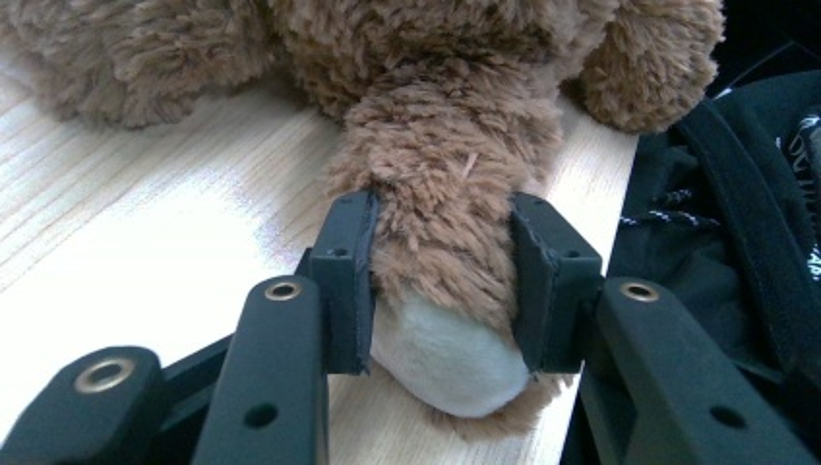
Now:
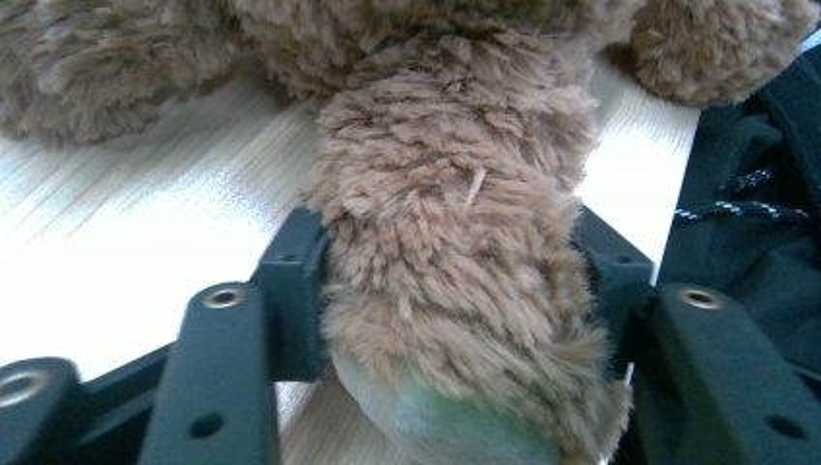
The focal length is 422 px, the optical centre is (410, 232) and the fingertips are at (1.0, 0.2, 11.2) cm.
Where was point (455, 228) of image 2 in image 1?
[454, 188]
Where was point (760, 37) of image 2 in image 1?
[675, 83]
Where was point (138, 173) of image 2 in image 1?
[170, 157]
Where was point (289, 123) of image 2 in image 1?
[303, 124]
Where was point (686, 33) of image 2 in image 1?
[623, 73]
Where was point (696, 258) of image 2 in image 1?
[636, 257]
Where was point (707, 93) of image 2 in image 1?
[637, 123]
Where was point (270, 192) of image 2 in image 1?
[286, 181]
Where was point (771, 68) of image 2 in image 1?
[683, 107]
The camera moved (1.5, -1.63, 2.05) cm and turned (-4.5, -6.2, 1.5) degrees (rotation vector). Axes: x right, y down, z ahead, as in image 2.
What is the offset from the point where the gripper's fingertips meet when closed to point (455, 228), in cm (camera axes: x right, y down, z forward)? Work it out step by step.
Same point in image 1: (454, 188)
Lens distortion: small
Corrected for the turn = (454, 188) rotated by (4.5, 6.2, -1.5) degrees = (500, 151)
Parallax in y = 151 - 228 = -77 px
Pixels from centre = 151 - 232 = -81 px
Depth = (focal length × move down - pixels from centre × move ahead) / parallax = (422 × (-1.63) - (-81) × 2.05) / (-77) = (-687.86 - (-166.05)) / (-77) = -521.81 / (-77) = 6.8 cm
Right of the camera = (x - centre x) × depth / focal length = (455 - 410) × 6.8 / 422 = 0.7 cm
Down from the camera = (y - centre y) × depth / focal length = (228 - 232) × 6.8 / 422 = -0.1 cm
From the fingertips = (right, down, depth) - fingertips = (0.7, -0.1, 6.8) - (1.0, 0.2, 11.2) = (-0.3, -0.3, -4.4) cm
Between the fingers? maybe
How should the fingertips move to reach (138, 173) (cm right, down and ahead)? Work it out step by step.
Same point in image 1: (170, 157)
Lens distortion: small
Corrected for the turn = (170, 157) rotated by (4.5, 6.2, -1.5) degrees = (222, 133)
Parallax in x = 222 - 138 = 84 px
Pixels from centre = 222 - 410 = -188 px
Depth = (focal length × move right - pixels from centre × move ahead) / parallax = (422 × 1.5 - (-188) × 2.05) / 84 = (633 - (-385.4)) / 84 = 1018.4 / 84 = 12.1 cm
Right of the camera = (x - centre x) × depth / focal length = (138 - 410) × 12.1 / 422 = -7.8 cm
Down from the camera = (y - centre y) × depth / focal length = (173 - 232) × 12.1 / 422 = -1.7 cm
From the fingertips = (right, down, depth) - fingertips = (-7.8, -1.7, 12.1) - (1.0, 0.2, 11.2) = (-8.8, -1.9, 0.9) cm
Between the fingers? no
